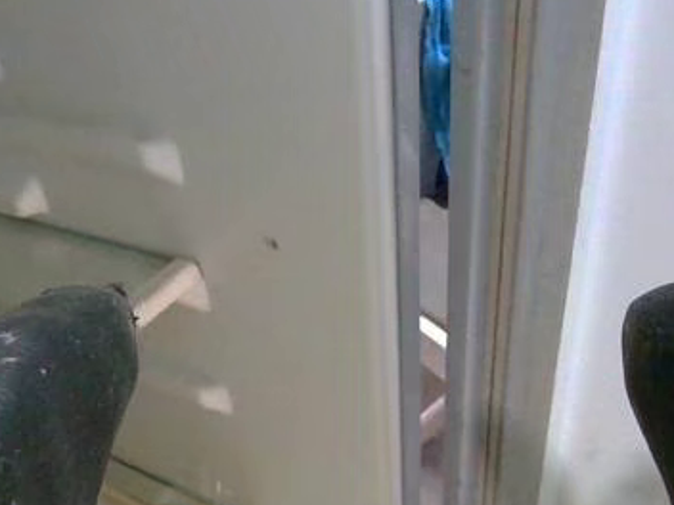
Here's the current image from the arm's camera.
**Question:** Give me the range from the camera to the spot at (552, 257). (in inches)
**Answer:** 10.7 in or so.

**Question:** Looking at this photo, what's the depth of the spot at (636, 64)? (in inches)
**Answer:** Roughly 8.7 in.

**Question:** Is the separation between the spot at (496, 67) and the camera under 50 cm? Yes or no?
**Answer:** Yes

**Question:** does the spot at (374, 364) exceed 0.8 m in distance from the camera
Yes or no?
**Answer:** No

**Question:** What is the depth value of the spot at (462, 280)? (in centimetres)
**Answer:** 29.4 cm or so.

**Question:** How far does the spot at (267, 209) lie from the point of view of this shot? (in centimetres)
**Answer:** The depth is 30.8 cm.

